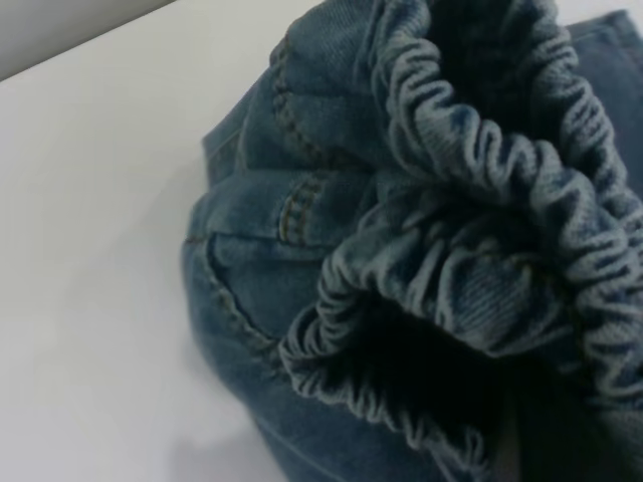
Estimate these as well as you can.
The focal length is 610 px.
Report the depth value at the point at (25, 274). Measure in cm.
32.7
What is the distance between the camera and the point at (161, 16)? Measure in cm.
38.0
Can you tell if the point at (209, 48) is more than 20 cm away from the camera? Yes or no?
Yes
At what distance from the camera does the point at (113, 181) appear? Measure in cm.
34.2
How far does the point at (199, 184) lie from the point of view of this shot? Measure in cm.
34.1
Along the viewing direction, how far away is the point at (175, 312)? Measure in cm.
31.8
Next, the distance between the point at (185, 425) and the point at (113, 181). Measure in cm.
13.9
